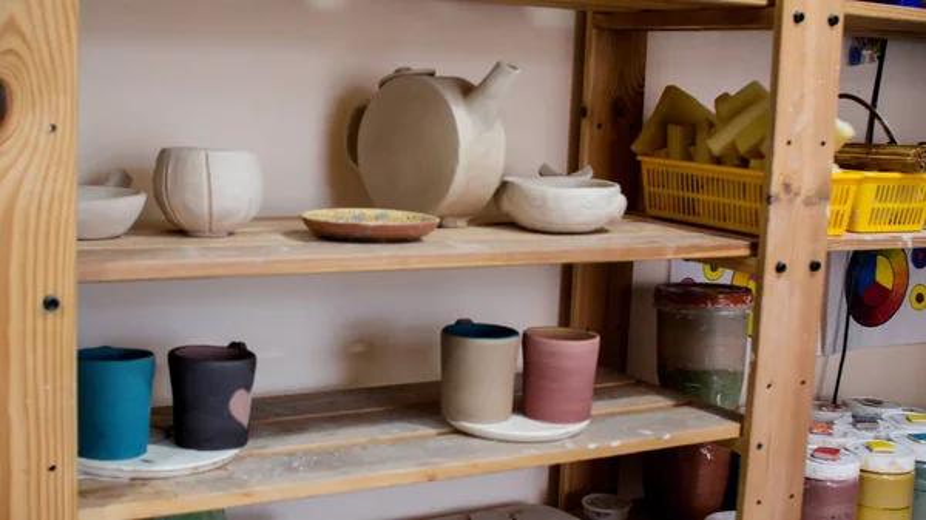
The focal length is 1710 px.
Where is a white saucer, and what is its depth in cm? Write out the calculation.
Pixel: (158, 462)
Endpoints: (77, 468), (238, 451)
Size in pixels = √((238 - 77)² + (468 - 451)²) = 162 px
True size ≈ 15.9 cm
Distance = focal length · true size / size in pixels = 1710 · 15.9 / 162 = 167.8 cm
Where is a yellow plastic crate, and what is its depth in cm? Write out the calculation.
Pixel: (726, 195)
Endpoints: (644, 189), (851, 205)
Size in pixels = √((851 - 644)² + (205 - 189)²) = 208 px
True size ≈ 24.7 cm
Distance = focal length · true size / size in pixels = 1710 · 24.7 / 208 = 203.1 cm
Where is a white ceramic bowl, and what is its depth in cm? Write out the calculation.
Pixel: (561, 202)
Endpoints: (496, 201), (625, 205)
Size in pixels = √((625 - 496)² + (205 - 201)²) = 129 px
True size ≈ 14.3 cm
Distance = focal length · true size / size in pixels = 1710 · 14.3 / 129 = 189.6 cm
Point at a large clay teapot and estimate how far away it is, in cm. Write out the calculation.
Pixel: (432, 142)
Endpoints: (360, 173), (517, 71)
Size in pixels = √((517 - 360)² + (173 - 71)²) = 187 px
True size ≈ 20.7 cm
Distance = focal length · true size / size in pixels = 1710 · 20.7 / 187 = 189.3 cm
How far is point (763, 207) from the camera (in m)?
1.904
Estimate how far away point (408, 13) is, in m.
2.029
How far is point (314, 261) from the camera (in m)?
1.662
